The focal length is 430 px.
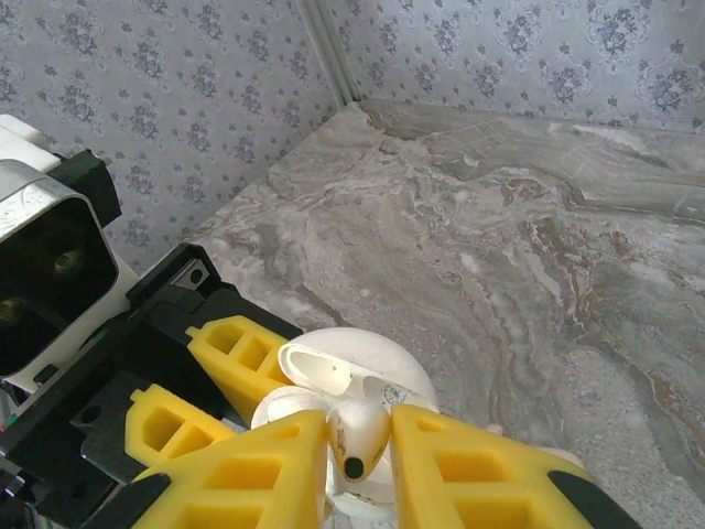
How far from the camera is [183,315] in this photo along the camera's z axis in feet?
0.490

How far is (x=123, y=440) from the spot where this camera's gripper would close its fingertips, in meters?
0.073

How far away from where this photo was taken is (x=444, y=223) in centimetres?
49.9

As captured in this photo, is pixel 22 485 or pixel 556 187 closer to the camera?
pixel 22 485

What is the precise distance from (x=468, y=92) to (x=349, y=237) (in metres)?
0.317

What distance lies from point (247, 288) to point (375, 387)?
0.454 metres

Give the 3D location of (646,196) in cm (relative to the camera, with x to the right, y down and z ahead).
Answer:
(29.0, -6.8, 42.3)

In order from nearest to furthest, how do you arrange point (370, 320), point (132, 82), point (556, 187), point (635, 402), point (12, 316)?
point (12, 316) < point (635, 402) < point (370, 320) < point (556, 187) < point (132, 82)

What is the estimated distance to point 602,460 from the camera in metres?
0.286

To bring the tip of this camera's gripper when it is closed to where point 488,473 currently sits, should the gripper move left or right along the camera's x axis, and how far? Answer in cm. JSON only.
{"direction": "right", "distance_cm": 2.1}

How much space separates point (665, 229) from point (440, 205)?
228mm

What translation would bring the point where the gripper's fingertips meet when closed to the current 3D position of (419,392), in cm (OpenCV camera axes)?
(1.6, -0.3, 1.6)

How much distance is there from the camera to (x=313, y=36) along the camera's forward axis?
0.779 metres

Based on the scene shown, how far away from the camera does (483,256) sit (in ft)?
1.456

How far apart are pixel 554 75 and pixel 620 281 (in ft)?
1.030

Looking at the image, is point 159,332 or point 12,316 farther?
point 159,332

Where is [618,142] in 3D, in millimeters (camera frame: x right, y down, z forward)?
(303, -140, 488)

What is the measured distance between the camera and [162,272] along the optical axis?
6.73 inches

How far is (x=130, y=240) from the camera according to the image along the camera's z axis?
2.245 feet

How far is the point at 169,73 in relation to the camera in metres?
0.643

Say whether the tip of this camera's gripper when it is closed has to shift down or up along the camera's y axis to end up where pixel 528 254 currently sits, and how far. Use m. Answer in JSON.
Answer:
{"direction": "up", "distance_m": 0.046}

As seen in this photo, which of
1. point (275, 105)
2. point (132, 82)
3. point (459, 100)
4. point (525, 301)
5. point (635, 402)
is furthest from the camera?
point (275, 105)

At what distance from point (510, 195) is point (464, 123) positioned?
18.9 centimetres

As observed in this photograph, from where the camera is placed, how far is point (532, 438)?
0.310 meters

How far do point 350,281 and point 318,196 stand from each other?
193 mm

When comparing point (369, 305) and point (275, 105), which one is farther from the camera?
point (275, 105)

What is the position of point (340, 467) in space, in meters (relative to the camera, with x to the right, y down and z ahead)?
(-0.003, 0.041, 0.087)
